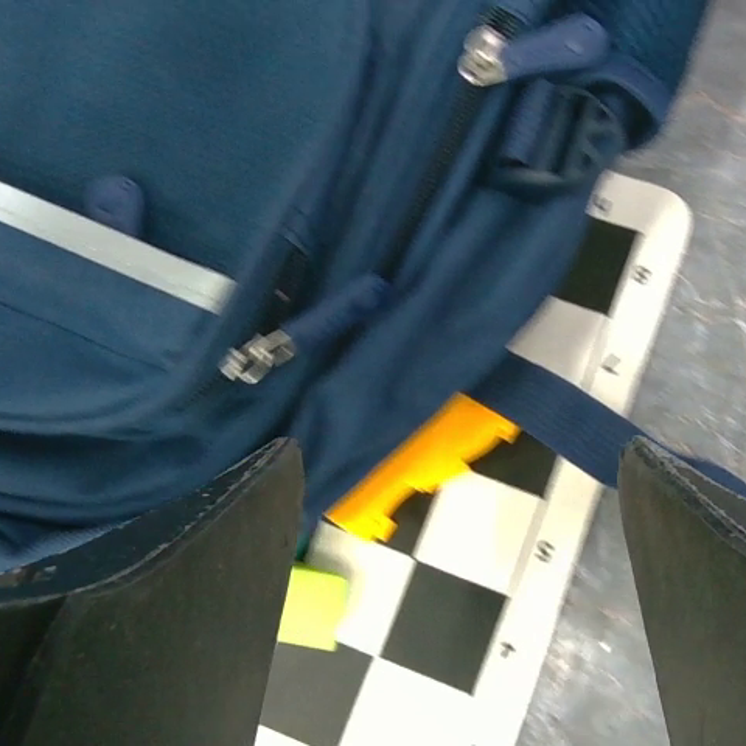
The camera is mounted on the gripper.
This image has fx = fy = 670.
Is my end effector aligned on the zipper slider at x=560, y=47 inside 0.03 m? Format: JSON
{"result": false}
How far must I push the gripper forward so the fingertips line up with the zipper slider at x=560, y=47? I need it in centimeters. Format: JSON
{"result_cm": 10.3}
